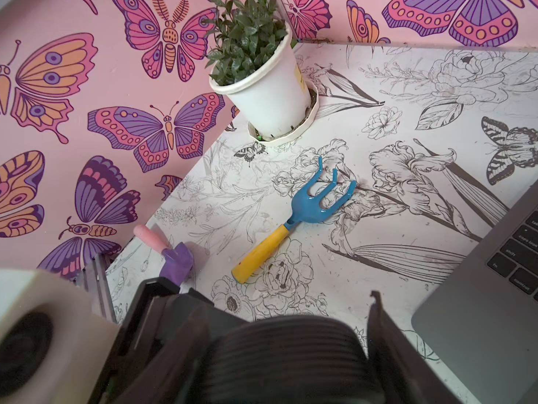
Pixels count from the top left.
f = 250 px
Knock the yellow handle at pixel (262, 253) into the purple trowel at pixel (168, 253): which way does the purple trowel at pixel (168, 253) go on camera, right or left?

left

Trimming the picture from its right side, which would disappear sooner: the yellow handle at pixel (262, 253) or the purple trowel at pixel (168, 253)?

the yellow handle

